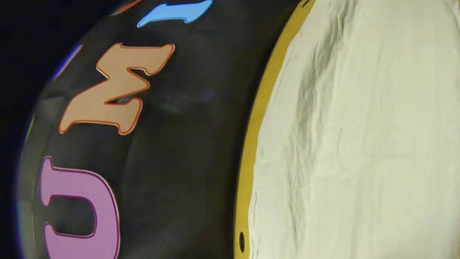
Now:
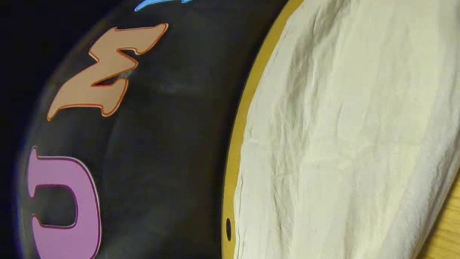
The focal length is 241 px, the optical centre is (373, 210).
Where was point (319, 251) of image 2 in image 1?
[326, 246]
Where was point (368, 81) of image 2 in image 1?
[359, 114]
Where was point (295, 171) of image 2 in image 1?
[305, 185]
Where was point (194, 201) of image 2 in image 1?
[208, 216]
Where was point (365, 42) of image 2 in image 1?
[356, 80]
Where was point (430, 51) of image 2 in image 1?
[401, 90]
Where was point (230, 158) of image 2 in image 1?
[241, 176]
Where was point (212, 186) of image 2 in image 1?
[225, 202]
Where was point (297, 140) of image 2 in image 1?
[306, 160]
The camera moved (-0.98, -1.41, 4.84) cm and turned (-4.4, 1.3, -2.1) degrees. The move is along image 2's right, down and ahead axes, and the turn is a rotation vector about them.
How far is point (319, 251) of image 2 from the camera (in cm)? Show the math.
Match in image 1: (326, 246)
Lens distortion: too large to triangulate
Depth ≈ 17.1 cm
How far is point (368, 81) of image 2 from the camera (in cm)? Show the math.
Match in image 1: (359, 114)
Lens distortion: too large to triangulate
Depth ≈ 13.5 cm
